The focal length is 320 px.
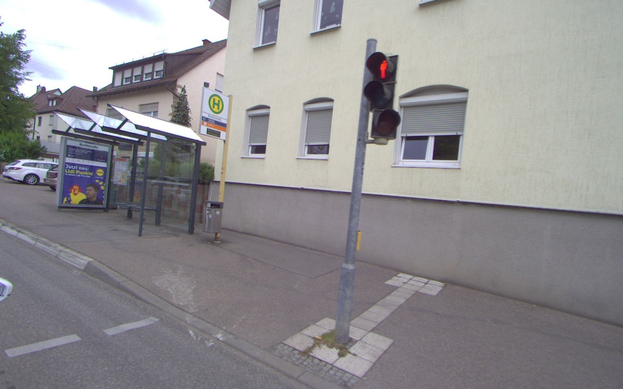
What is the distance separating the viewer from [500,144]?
18.6 ft

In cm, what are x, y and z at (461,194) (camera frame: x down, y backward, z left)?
(-17, -598, -278)

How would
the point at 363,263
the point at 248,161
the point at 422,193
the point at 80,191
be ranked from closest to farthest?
the point at 422,193 → the point at 363,263 → the point at 248,161 → the point at 80,191

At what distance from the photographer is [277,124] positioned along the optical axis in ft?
28.7

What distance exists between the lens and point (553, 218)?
5.12m

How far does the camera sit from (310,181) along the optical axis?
8.02m

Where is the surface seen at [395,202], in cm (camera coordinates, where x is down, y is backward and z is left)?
(-2, -664, -171)

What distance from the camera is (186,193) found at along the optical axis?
1095cm

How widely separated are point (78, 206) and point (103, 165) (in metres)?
1.45

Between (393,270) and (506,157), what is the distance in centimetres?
290

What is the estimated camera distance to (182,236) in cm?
786

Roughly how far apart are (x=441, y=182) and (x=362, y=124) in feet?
11.5

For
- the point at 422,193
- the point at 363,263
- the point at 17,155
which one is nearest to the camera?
the point at 422,193

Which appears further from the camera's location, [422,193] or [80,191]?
[80,191]

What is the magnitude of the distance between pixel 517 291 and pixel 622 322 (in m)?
1.30

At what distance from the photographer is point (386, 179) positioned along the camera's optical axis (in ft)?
22.4

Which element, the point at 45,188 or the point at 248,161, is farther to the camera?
the point at 45,188

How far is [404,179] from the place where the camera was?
260 inches

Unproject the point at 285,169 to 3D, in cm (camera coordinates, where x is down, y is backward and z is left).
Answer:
(-87, -852, 72)

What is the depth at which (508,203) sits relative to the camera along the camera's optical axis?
5.53m

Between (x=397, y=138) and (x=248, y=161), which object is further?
(x=248, y=161)

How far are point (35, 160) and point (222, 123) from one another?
24.3m

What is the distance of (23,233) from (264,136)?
19.0 ft
